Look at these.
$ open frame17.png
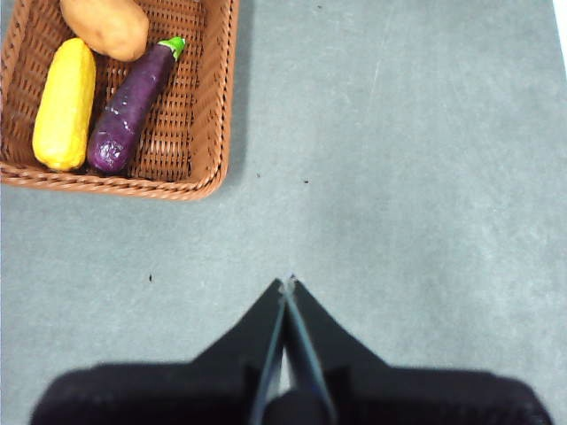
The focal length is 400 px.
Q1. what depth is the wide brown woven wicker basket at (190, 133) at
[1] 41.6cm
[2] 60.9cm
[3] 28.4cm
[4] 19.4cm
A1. 1

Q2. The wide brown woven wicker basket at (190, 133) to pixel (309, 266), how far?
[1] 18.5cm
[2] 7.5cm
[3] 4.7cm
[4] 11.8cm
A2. 1

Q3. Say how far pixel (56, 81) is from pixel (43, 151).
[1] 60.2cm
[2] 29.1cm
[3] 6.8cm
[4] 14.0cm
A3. 3

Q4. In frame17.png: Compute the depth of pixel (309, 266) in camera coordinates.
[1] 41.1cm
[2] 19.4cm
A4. 1

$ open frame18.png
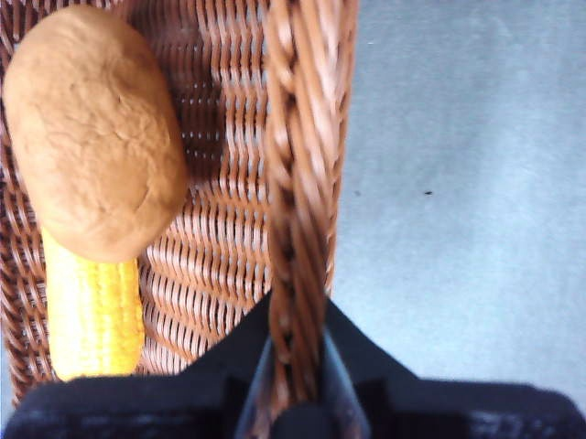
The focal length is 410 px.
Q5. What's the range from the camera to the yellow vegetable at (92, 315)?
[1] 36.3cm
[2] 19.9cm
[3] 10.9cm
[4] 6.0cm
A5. 2

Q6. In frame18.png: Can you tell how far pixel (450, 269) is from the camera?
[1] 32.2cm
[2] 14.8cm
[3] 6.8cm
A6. 1

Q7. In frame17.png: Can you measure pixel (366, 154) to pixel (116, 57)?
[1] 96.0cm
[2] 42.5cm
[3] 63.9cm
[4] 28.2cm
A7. 4

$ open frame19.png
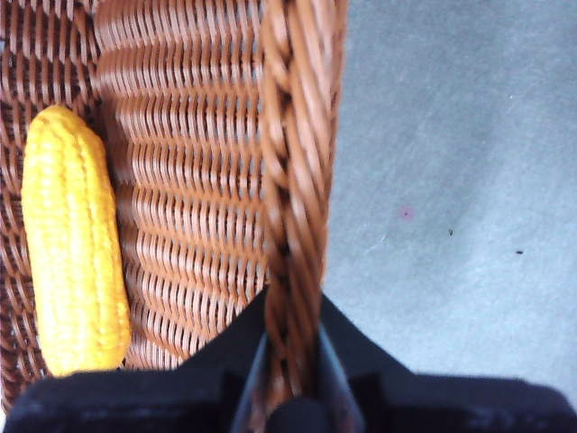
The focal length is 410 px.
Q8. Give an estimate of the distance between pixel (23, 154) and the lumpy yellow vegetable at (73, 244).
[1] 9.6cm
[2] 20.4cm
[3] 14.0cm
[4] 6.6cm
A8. 4

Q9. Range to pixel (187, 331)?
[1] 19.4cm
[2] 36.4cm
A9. 1

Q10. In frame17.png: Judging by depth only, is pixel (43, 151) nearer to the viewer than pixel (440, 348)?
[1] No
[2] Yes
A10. 2

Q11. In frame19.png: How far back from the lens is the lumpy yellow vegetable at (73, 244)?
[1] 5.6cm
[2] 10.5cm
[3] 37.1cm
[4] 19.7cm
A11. 4

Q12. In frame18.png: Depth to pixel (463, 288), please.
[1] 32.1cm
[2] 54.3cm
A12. 1

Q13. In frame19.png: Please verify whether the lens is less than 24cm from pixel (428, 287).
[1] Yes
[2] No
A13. 2

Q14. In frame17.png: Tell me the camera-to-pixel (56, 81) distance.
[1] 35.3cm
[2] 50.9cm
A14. 1

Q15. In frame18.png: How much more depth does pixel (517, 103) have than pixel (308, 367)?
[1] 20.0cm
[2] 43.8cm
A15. 1

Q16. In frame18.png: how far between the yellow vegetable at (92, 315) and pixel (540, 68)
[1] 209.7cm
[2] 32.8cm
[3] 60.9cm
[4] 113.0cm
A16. 2

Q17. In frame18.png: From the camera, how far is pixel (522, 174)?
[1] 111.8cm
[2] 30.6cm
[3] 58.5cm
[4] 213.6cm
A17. 2

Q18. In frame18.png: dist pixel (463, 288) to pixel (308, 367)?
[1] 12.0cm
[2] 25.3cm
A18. 2

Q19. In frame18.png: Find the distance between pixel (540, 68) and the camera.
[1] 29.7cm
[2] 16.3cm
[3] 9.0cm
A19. 1

